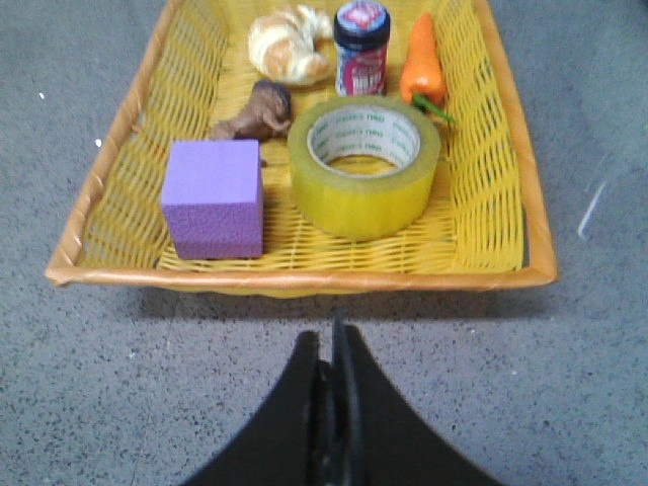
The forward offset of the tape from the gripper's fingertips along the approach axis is 22 cm.
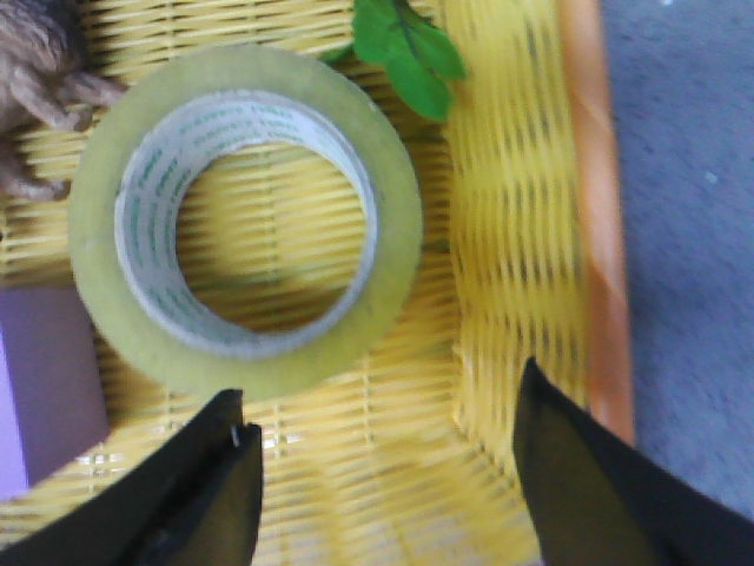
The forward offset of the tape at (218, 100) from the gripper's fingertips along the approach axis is 10 cm.
